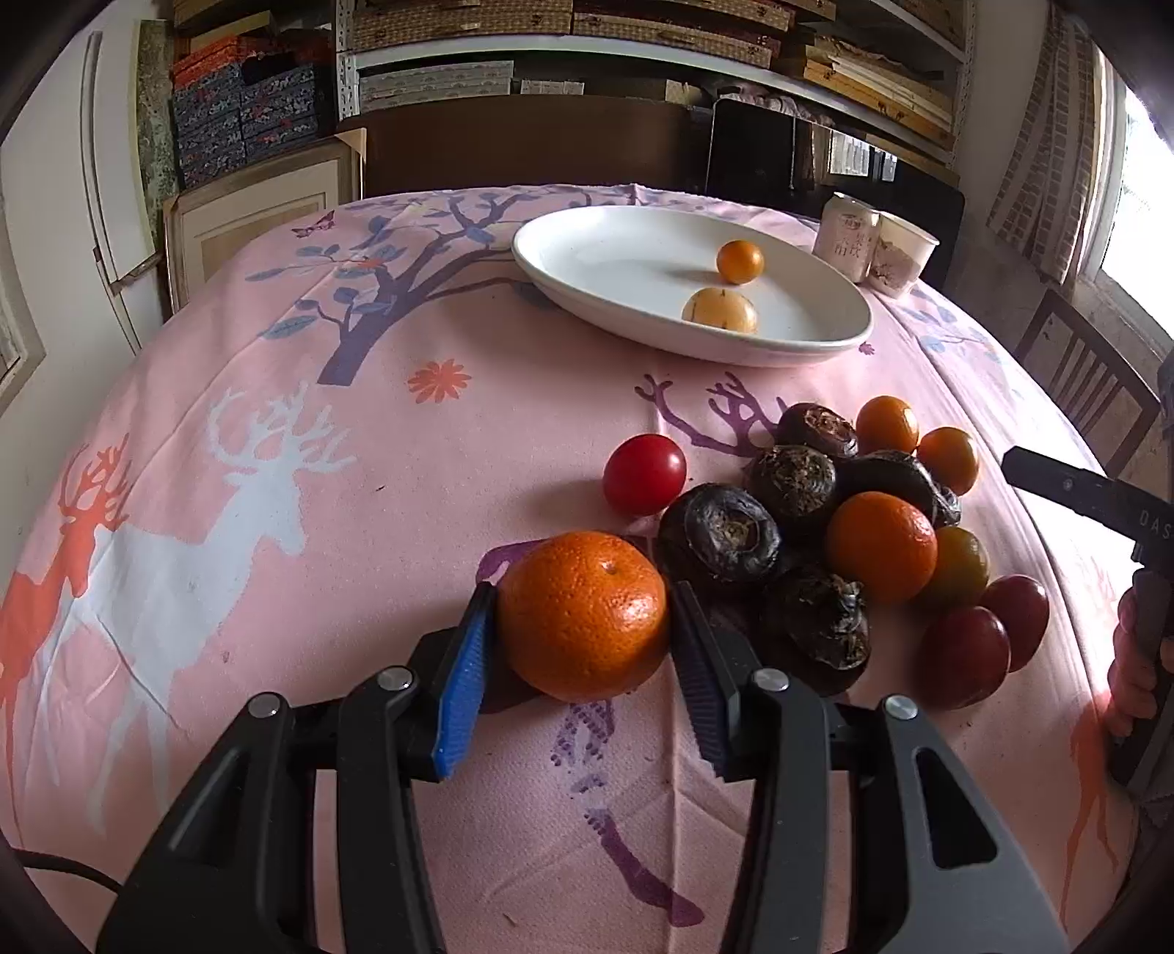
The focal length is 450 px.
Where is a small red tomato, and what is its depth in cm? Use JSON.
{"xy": [646, 468], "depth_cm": 15.2}
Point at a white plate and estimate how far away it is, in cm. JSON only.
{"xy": [625, 269], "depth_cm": 31.2}
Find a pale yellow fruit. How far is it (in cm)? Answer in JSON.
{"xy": [727, 310], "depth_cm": 20.4}
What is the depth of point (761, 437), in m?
0.202
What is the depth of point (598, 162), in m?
0.919
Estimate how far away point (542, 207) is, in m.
0.421
